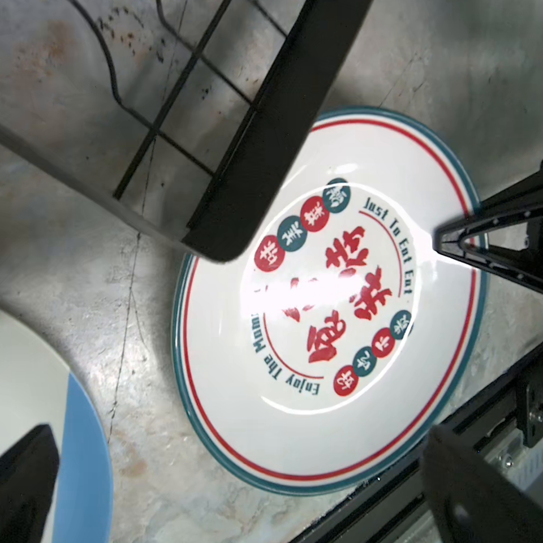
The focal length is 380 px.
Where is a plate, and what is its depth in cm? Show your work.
Location: (323, 340)
Endpoints: (208, 448), (467, 176)
Size in the image = √((467 − 208)² + (448 − 176)²) = 376 px
Actual size ≈ 20.8 cm
Distance from the camera = focal length × actual size / size in the image = 380 × 20.8 / 376 = 21.0 cm
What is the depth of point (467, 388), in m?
0.314
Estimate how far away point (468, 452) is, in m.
0.081
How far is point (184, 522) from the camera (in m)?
0.199
